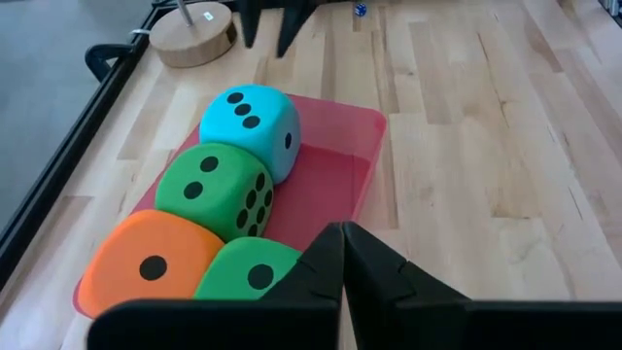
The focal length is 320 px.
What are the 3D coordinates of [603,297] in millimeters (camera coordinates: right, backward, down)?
(232, -250, 96)

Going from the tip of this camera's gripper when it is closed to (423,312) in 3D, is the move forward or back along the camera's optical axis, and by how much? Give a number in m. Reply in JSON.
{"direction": "back", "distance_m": 0.063}

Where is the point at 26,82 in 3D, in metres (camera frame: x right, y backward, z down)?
(-2.031, -2.207, -0.677)

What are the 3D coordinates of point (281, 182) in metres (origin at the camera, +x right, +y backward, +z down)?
(-0.034, -0.335, 0.005)

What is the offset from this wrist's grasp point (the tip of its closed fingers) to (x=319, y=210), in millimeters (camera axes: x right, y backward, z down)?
(-4, -215, 15)

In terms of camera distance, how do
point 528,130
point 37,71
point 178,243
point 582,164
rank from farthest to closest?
point 37,71
point 528,130
point 582,164
point 178,243

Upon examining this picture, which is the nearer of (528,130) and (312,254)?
(312,254)

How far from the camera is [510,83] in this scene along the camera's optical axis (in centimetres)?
39.3

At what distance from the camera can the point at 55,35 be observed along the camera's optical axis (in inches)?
99.79

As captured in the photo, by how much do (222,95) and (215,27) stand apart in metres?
0.240

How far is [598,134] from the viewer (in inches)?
13.20

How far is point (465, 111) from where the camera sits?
37.8cm

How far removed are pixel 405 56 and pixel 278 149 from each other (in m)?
0.262

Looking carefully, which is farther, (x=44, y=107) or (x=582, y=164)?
(x=44, y=107)

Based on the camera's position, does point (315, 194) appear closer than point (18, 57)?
Yes

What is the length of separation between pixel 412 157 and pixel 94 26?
3143 millimetres

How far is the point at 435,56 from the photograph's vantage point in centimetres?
43.9

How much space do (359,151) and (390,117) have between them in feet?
0.215

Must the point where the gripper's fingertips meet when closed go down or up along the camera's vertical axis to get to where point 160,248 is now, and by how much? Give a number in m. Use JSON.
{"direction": "down", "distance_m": 0.031}

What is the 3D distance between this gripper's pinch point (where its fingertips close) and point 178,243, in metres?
0.161

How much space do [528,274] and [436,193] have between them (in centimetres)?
10.3

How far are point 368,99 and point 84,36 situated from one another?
298.2 cm

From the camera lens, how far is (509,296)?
25.9 centimetres

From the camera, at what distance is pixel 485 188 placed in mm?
317

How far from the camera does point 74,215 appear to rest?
1.190 ft

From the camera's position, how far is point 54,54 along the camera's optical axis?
236.4 cm

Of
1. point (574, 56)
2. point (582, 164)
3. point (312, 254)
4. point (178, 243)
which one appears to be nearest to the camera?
point (312, 254)
